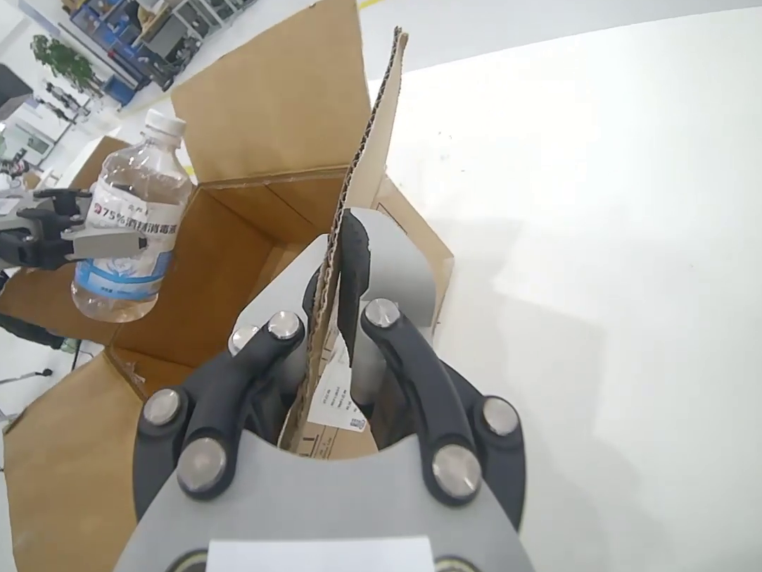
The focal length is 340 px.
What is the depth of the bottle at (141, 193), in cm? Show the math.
True size ~ 18.1 cm
Opposite edges: (102, 320), (165, 116)
Size in the image = sqrt((165 - 102)**2 + (320 - 116)**2) = 214 px
Distance = focal length * true size / size in the image = 340 * 18.1 / 214 = 28.8 cm
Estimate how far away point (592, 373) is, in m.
0.245
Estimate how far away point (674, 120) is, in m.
0.291
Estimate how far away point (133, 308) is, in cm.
29.6
